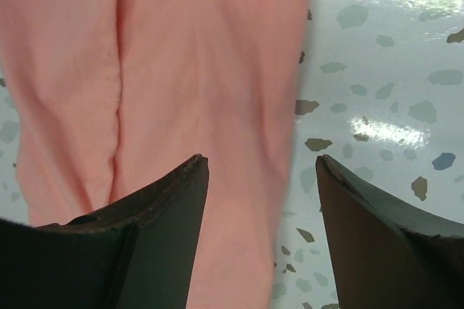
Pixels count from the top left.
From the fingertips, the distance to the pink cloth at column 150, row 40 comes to 0.14 m.
